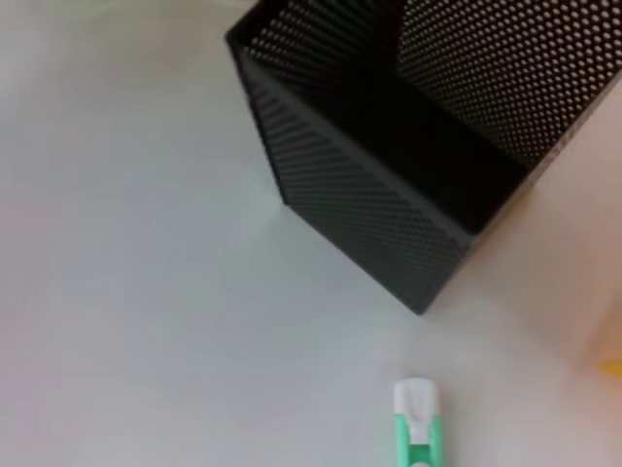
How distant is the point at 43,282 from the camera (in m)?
0.230

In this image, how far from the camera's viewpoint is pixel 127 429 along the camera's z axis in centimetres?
21.1

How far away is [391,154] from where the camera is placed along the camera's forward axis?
0.231 meters

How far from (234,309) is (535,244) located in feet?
0.379

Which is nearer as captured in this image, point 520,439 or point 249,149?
point 520,439

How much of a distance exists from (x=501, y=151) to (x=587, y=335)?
2.91 inches

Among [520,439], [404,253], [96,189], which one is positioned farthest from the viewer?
[96,189]

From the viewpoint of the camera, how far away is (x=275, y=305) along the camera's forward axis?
8.71 inches

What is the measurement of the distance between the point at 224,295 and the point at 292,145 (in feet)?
0.277

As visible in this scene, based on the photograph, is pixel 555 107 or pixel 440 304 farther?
pixel 440 304

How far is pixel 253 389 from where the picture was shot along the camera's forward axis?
0.697 feet

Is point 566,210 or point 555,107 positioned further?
point 566,210

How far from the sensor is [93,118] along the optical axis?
0.251 m

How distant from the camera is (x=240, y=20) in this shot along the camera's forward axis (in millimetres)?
132

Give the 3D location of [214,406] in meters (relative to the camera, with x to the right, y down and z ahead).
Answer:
(-0.037, 0.061, 0.212)

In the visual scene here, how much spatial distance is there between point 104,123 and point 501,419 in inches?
7.65

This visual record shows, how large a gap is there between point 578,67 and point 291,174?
3.50 inches

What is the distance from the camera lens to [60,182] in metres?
0.243

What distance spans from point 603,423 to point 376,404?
77mm

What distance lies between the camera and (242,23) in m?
0.132

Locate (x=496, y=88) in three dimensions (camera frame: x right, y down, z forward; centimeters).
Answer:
(6.0, -4.9, 19.9)

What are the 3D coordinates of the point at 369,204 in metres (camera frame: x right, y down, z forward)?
(0.013, -0.008, 0.151)

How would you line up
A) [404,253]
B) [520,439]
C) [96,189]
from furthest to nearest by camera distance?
[96,189] → [520,439] → [404,253]
